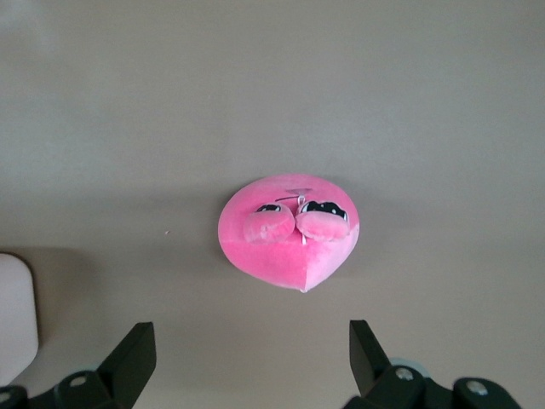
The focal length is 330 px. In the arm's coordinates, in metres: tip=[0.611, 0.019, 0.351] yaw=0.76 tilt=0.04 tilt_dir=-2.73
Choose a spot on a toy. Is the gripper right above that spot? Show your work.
Toy: at (288, 227)
Where the gripper would land: (270, 241)
Error right in the image ≈ 0.019 m
Error up in the image ≈ 0.022 m
Image right, in the arm's axes = (cos(yaw), sin(yaw)) = (cos(0.76), sin(0.76)) = (0.725, 0.689)
Image up, in the arm's axes = (-sin(yaw), cos(yaw)) = (-0.689, 0.725)
Move = error right × image right + error up × image up = 0.019 × (0.725, 0.689) + 0.022 × (-0.689, 0.725) = (-0.001, 0.029) m
New position = tip + move = (0.611, 0.019) + (-0.001, 0.029) = (0.610, 0.048) m
Distance to move = √((-0.001)² + 0.029²) = 0.029 m
Lined up (within 0.02 m)? 0.029 ≥ 0.02, so no
